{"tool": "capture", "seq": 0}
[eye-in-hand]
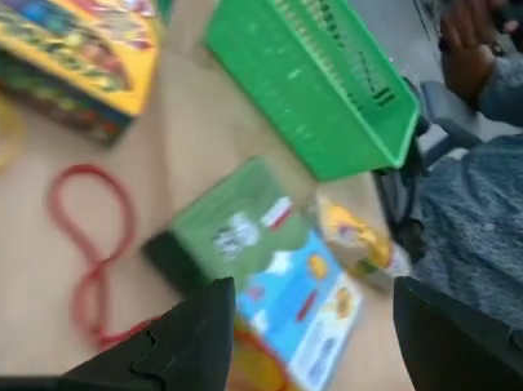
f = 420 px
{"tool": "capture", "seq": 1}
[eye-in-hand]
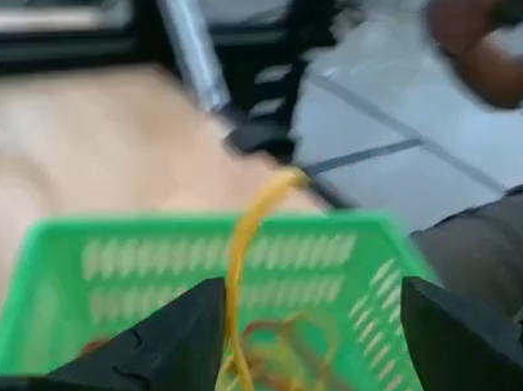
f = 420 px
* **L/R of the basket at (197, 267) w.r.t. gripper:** left
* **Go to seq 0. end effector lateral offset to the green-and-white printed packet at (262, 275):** 17mm to the left
